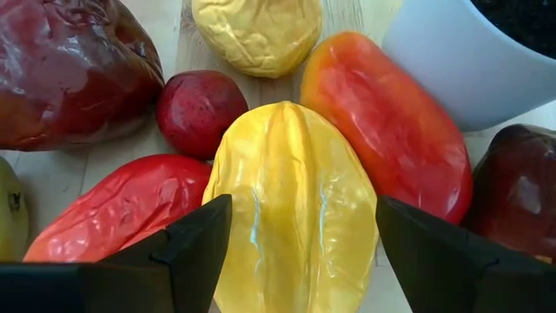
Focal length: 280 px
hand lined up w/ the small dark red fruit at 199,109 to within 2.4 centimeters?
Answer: no
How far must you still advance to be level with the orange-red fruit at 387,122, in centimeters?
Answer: 3.1 centimeters
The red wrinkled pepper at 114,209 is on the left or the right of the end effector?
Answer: left
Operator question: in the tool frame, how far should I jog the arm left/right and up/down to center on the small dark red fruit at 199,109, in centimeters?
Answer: left: 4.7 centimeters and up: 3.0 centimeters
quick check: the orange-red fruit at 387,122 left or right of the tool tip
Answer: right
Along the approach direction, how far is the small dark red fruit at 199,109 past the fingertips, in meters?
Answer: 0.036 meters
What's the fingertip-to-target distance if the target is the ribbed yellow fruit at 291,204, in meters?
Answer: 0.007 meters
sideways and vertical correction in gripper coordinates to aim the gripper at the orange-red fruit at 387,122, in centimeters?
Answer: right: 3.9 centimeters and up: 2.6 centimeters
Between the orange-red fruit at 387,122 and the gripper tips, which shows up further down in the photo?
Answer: the gripper tips
